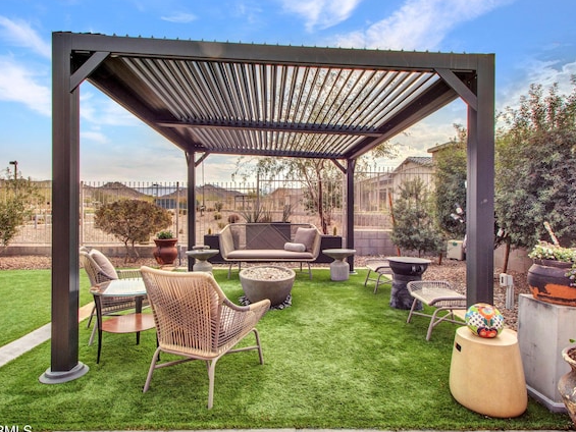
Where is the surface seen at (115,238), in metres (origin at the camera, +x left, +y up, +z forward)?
(5.02, -0.66, 8.95)

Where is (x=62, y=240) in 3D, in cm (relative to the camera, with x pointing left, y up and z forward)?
(182, -20, 246)

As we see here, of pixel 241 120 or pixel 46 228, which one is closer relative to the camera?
pixel 241 120

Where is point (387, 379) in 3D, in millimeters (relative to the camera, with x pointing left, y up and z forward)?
(-795, -1307, 2584)

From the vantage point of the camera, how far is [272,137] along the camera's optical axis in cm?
632

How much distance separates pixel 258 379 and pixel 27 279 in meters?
6.09

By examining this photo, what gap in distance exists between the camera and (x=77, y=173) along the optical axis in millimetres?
2556

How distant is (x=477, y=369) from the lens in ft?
7.10

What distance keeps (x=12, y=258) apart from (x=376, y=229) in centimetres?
1016

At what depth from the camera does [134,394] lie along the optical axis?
90.1 inches

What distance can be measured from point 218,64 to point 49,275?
6.15m

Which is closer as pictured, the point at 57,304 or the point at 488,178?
the point at 57,304

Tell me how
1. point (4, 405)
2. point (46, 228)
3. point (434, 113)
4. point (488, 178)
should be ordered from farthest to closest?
point (46, 228) → point (434, 113) → point (488, 178) → point (4, 405)

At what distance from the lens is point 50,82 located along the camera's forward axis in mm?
2416

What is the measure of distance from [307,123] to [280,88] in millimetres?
1517

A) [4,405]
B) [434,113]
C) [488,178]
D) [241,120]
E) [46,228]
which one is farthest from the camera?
[46,228]

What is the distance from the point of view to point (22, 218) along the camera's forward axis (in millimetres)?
8109

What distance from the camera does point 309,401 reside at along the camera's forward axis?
2253 mm

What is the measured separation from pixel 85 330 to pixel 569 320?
14.8 ft

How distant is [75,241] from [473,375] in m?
3.12

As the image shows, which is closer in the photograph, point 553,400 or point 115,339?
point 553,400

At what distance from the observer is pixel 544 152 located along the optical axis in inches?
194

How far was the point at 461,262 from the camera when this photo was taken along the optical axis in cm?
865
